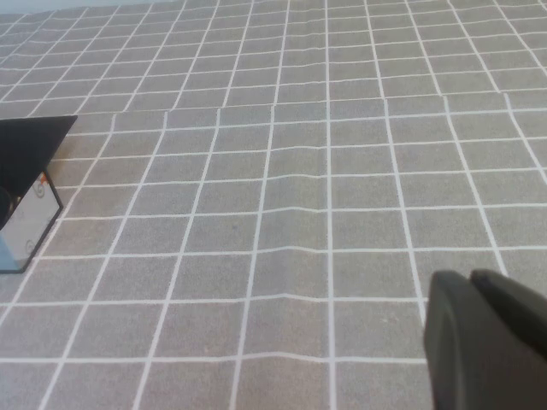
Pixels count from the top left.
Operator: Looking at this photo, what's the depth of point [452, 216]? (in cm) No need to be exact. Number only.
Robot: 34
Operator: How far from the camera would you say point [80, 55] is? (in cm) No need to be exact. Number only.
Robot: 60
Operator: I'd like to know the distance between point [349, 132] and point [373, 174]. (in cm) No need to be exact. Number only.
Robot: 6
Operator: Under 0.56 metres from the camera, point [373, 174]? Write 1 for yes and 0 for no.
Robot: 1
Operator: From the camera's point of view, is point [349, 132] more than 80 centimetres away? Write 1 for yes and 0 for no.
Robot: 0
